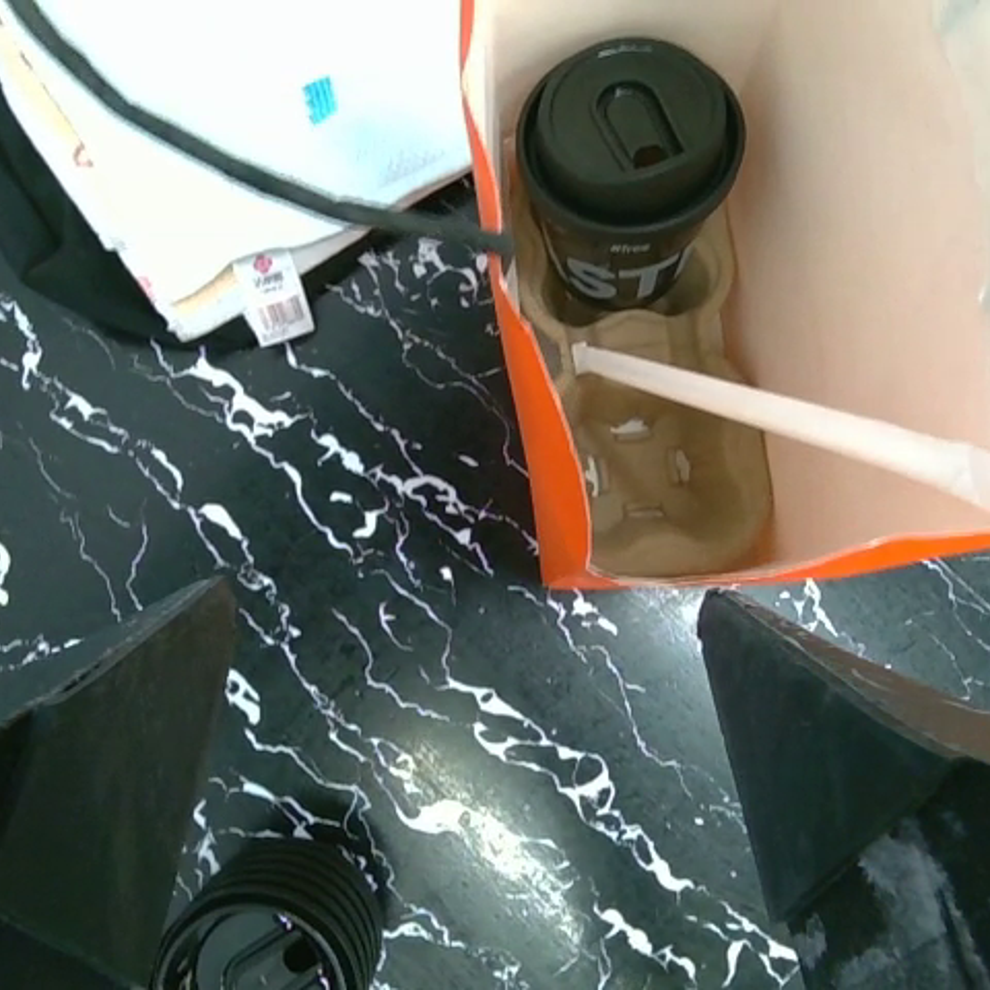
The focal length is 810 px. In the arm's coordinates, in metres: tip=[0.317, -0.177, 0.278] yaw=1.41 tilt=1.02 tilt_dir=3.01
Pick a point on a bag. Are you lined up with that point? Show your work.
Bag: at (935, 351)
Spot straight below the gripper: (495, 618)
Gap right in the image ~ 0.126 m
Gap up in the image ~ 0.073 m
Image right, in the arm's axes = (cos(yaw), sin(yaw)) = (cos(1.41), sin(1.41)) = (0.160, 0.987)
Image up, in the arm's axes = (-sin(yaw), cos(yaw)) = (-0.987, 0.160)
Move = gap right * image right + gap up * image up = 0.126 * (0.160, 0.987) + 0.073 * (-0.987, 0.160) = (-0.052, 0.136) m
New position = tip + move = (0.317, -0.177) + (-0.052, 0.136) = (0.265, -0.041) m
Distance to move = sqrt((-0.052)**2 + 0.136**2) = 0.146 m
Lined up (within 0.02 m)? 0.146 >= 0.02, so no
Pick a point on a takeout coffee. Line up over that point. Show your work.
Takeout coffee: at (632, 128)
Spot straight below the gripper: (495, 618)
Gap right in the image ~ 0.052 m
Gap up in the image ~ 0.184 m
Image right, in the arm's axes = (cos(yaw), sin(yaw)) = (cos(1.41), sin(1.41)) = (0.160, 0.987)
Image up, in the arm's axes = (-sin(yaw), cos(yaw)) = (-0.987, 0.160)
Move = gap right * image right + gap up * image up = 0.052 * (0.160, 0.987) + 0.184 * (-0.987, 0.160) = (-0.173, 0.081) m
New position = tip + move = (0.317, -0.177) + (-0.173, 0.081) = (0.144, -0.096) m
Distance to move = sqrt((-0.173)**2 + 0.081**2) = 0.191 m
Lined up before the move (within 0.02 m)? 0.191 >= 0.02, so no
